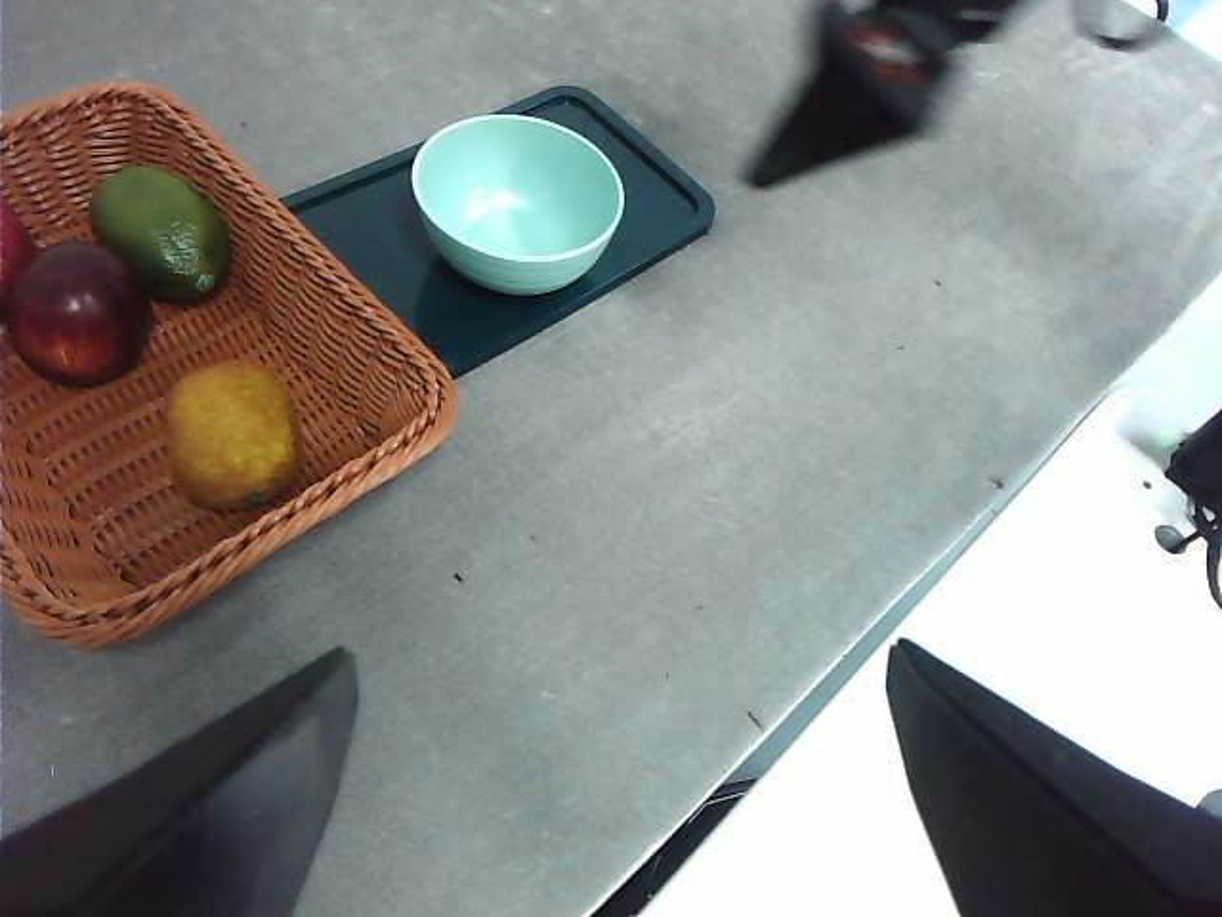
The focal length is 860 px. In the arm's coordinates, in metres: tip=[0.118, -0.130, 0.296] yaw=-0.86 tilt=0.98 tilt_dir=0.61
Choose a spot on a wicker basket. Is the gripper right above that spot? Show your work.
Wicker basket: at (361, 362)
Going straight down, the gripper lands: below the image
Offset right in the image ≈ -0.102 m
Offset up in the image ≈ 0.245 m
Image right, in the arm's axes = (cos(yaw), sin(yaw)) = (cos(-0.86), sin(-0.86)) = (0.652, -0.758)
Image up, in the arm's axes = (-sin(yaw), cos(yaw)) = (0.758, 0.652)
Move = offset right × image right + offset up × image up = -0.102 × (0.652, -0.758) + 0.245 × (0.758, 0.652) = (0.119, 0.237) m
Target = tip + move = (0.118, -0.130) + (0.119, 0.237) = (0.237, 0.107) m
Length of the move = √(0.119² + 0.237²) = 0.265 m
Lined up (within 0.02 m)? 0.265 ≥ 0.02, so no
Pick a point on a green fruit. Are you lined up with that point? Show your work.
Green fruit: at (161, 230)
Going straight down, the gripper lands: below the image
Offset right in the image ≈ -0.204 m
Offset up in the image ≈ 0.297 m
Image right, in the arm's axes = (cos(yaw), sin(yaw)) = (cos(-0.86), sin(-0.86)) = (0.652, -0.758)
Image up, in the arm's axes = (-sin(yaw), cos(yaw)) = (0.758, 0.652)
Move = offset right × image right + offset up × image up = -0.204 × (0.652, -0.758) + 0.297 × (0.758, 0.652) = (0.092, 0.348) m
Target = tip + move = (0.118, -0.130) + (0.092, 0.348) = (0.210, 0.218) m
Length of the move = √(0.092² + 0.348²) = 0.360 m
Lined up (within 0.02 m)? 0.360 ≥ 0.02, so no
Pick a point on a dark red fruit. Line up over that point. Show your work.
Dark red fruit: at (77, 314)
Going straight down, the gripper lands: below the image
Offset right in the image ≈ -0.224 m
Offset up in the image ≈ 0.239 m
Image right, in the arm's axes = (cos(yaw), sin(yaw)) = (cos(-0.86), sin(-0.86)) = (0.652, -0.758)
Image up, in the arm's axes = (-sin(yaw), cos(yaw)) = (0.758, 0.652)
Move = offset right × image right + offset up × image up = -0.224 × (0.652, -0.758) + 0.239 × (0.758, 0.652) = (0.035, 0.326) m
Target = tip + move = (0.118, -0.130) + (0.035, 0.326) = (0.153, 0.196) m
Length of the move = √(0.035² + 0.326²) = 0.328 m
Lined up before the move (within 0.02 m)? 0.328 ≥ 0.02, so no
